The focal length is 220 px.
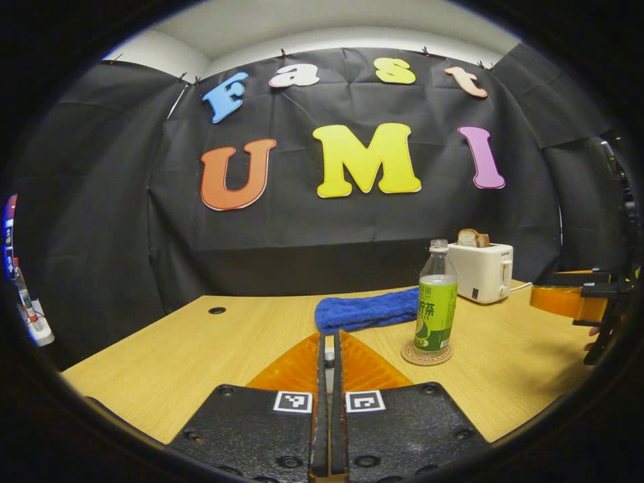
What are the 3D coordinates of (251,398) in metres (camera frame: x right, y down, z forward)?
(-0.029, 0.071, 0.061)

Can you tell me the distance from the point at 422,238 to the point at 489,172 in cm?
41.2

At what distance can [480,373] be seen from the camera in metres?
0.173

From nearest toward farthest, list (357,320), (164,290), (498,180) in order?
(357,320)
(498,180)
(164,290)

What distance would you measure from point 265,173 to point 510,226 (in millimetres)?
944

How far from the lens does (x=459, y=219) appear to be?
23.92 inches

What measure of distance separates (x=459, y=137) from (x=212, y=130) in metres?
0.989

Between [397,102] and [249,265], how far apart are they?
0.883 meters

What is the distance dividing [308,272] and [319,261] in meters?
0.052

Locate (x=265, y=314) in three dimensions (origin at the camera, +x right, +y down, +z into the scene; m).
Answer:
(-0.148, 0.213, 0.513)

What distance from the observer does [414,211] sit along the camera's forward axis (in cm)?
62.8

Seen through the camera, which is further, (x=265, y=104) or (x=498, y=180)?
(x=265, y=104)

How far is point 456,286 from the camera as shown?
0.797 feet

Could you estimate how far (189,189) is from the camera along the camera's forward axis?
0.698 m

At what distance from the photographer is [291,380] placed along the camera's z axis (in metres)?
0.085

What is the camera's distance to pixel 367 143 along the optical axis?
645 millimetres

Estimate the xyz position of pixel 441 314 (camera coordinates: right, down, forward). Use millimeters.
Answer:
(160, 110, 241)

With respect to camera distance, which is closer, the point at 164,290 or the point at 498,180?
the point at 498,180

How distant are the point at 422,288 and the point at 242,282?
1.937 feet

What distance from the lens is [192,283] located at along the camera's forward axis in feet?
2.323

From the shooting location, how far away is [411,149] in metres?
0.624

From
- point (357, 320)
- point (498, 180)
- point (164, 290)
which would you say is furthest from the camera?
point (164, 290)
